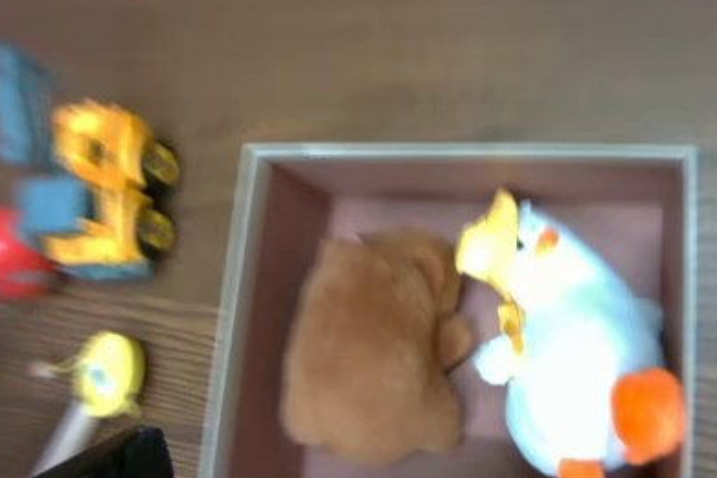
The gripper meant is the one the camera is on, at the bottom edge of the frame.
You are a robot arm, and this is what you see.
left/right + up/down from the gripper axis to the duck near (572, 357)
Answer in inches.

2.1 inches right / 3.0 inches down.

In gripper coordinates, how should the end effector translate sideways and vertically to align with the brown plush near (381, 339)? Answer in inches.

1.1 inches left / 3.1 inches down.

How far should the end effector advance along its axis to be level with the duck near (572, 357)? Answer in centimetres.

Roughly 13.6 centimetres.

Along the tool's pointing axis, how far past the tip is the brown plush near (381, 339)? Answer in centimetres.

Roughly 15.4 centimetres.

